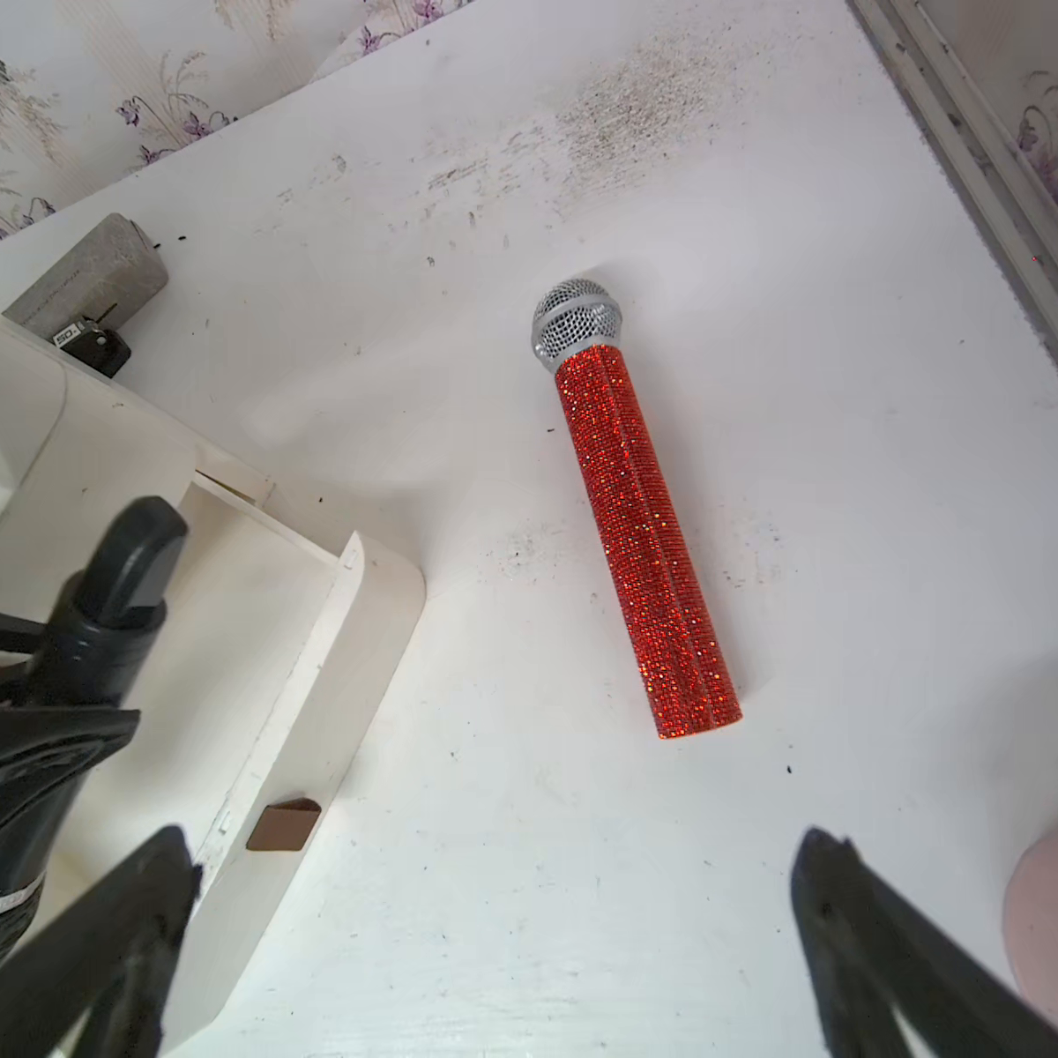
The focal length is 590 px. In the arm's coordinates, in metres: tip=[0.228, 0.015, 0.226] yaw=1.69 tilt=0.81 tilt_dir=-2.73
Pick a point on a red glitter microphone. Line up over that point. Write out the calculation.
Red glitter microphone: at (574, 336)
Where the gripper would land: (610, 771)
Offset right in the image: about -0.005 m
Offset up in the image: about 0.204 m
Image right, in the arm's axes = (cos(yaw), sin(yaw)) = (cos(1.69), sin(1.69)) = (-0.119, 0.993)
Image up, in the arm's axes = (-sin(yaw), cos(yaw)) = (-0.993, -0.119)
Move = offset right * image right + offset up * image up = -0.005 * (-0.119, 0.993) + 0.204 * (-0.993, -0.119) = (-0.202, -0.029) m
New position = tip + move = (0.228, 0.015) + (-0.202, -0.029) = (0.026, -0.014) m
Length of the move = sqrt((-0.202)^2 + (-0.029)^2) = 0.204 m
Lined up before moving (within 0.02 m)? 0.204 >= 0.02, so no
